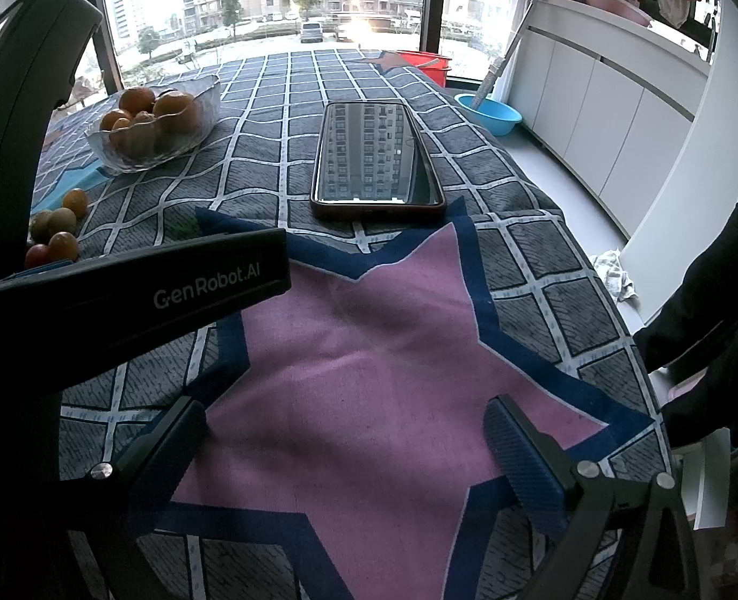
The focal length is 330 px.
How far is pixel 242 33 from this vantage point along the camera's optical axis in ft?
5.184

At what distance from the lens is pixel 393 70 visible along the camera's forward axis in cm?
36.1

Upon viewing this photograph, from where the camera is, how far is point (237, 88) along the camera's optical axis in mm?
328

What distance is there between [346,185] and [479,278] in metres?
0.090

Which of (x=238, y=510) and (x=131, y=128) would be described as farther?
(x=131, y=128)

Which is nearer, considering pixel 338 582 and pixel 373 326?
pixel 338 582

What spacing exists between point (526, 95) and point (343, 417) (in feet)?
6.121

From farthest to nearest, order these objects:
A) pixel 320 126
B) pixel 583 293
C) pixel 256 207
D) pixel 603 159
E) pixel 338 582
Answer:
pixel 603 159 > pixel 320 126 > pixel 256 207 > pixel 583 293 > pixel 338 582

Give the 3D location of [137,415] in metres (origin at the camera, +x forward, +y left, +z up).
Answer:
(0.101, 0.090, -0.046)

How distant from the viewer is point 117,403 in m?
0.102

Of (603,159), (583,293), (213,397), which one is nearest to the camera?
(213,397)

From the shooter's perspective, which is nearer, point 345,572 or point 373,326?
point 345,572

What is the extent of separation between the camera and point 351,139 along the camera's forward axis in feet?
0.708

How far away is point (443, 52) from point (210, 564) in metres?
2.061

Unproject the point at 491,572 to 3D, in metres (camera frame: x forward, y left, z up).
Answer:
(0.076, -0.043, -0.089)

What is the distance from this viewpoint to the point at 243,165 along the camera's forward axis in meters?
0.189

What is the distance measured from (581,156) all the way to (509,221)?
1416 millimetres

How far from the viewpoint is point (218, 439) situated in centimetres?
10.0

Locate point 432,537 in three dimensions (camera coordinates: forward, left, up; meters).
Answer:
(0.085, -0.022, -0.076)

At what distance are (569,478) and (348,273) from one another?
0.112 metres

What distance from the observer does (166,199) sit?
17.0 centimetres

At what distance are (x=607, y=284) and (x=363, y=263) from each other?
1098 mm

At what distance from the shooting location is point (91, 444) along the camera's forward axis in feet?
0.291
